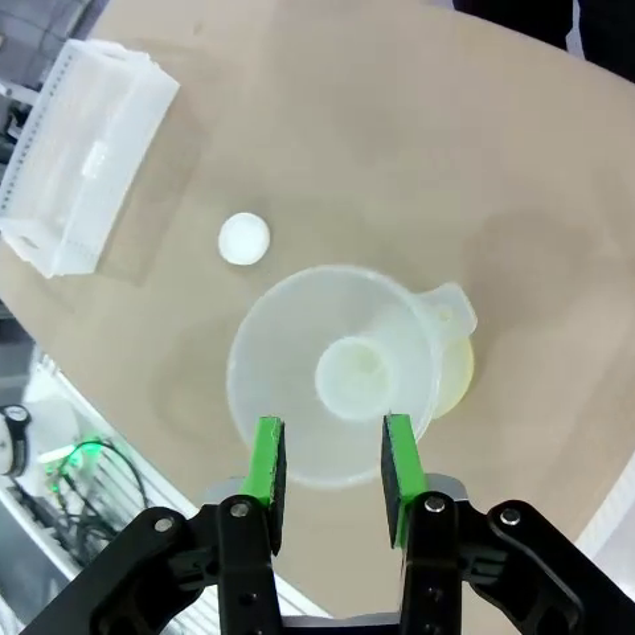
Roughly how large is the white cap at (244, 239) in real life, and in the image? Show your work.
True size ≈ 5.4 cm
Endpoints: (244, 212), (244, 265)
Size in pixels = 265 - 212 = 53 px
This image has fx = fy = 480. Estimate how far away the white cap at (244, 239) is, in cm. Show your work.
Distance = focal length · true size / size in pixels = 480 · 5.4 / 53 = 48.9 cm
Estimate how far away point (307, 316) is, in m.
0.24
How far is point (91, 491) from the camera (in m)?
0.77
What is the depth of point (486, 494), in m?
0.38
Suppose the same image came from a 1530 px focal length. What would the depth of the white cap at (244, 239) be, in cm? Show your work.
Distance = focal length · true size / size in pixels = 1530 · 5.4 / 53 = 155.9 cm
